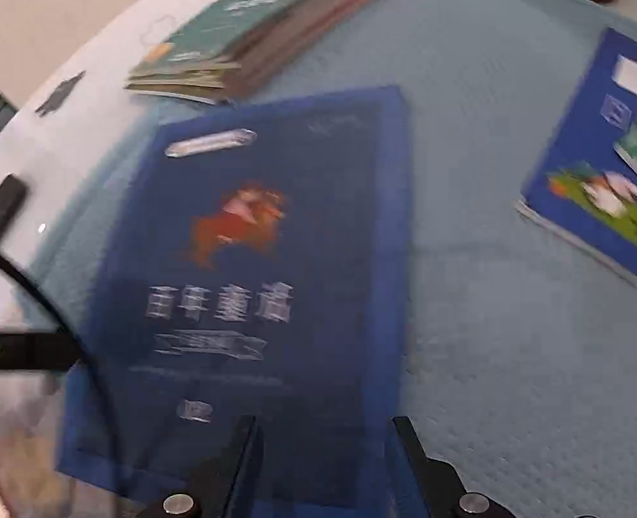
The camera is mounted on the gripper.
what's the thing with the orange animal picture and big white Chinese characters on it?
It's a book, seen from its front cover.
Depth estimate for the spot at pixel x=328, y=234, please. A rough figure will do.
~173 mm
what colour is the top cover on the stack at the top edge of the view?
The top cover of the stack is green.
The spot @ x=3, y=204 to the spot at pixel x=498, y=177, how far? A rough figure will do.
~419 mm
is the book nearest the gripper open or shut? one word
Shut
